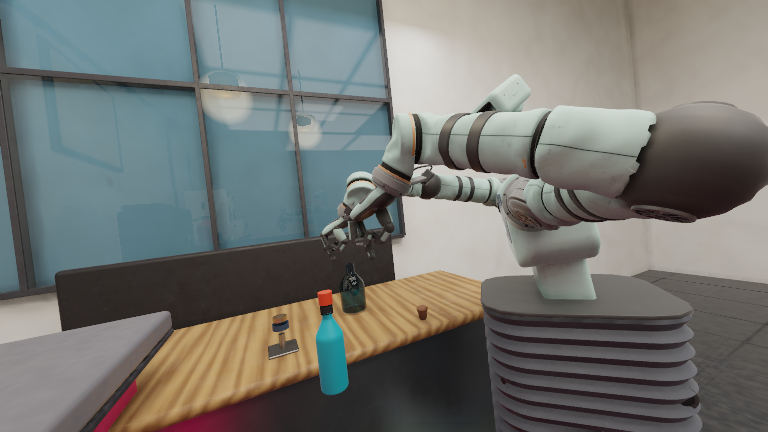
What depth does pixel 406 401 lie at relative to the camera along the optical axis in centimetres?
90.9

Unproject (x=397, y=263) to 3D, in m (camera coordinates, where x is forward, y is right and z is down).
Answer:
(2.046, 0.103, 0.361)

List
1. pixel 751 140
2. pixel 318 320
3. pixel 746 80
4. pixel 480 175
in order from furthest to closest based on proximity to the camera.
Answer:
pixel 746 80 > pixel 480 175 > pixel 318 320 > pixel 751 140

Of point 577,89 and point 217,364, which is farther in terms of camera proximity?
point 577,89

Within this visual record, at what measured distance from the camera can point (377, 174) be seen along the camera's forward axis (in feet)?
1.337

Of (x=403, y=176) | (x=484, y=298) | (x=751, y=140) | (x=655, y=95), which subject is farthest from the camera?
(x=655, y=95)

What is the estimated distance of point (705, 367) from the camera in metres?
1.634

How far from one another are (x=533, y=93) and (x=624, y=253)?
7.664 ft

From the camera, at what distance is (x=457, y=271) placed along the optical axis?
227.7cm

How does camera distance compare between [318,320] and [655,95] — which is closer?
[318,320]

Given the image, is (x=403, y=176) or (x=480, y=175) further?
(x=480, y=175)

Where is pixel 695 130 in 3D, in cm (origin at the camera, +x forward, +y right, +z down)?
(18.7, 21.7, -5.9)

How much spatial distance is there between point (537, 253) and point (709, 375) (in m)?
2.013

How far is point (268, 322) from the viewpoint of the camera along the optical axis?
3.662 ft

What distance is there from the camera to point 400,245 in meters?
2.060

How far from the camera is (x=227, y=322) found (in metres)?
1.166

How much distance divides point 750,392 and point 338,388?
2243mm

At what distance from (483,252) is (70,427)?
2.417 metres

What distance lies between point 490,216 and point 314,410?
2106mm

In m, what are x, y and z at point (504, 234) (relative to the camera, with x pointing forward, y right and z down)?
(2.510, 1.124, 0.173)

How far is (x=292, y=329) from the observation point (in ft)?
3.345

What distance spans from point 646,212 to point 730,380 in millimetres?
2339

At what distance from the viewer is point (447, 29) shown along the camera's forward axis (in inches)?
90.23
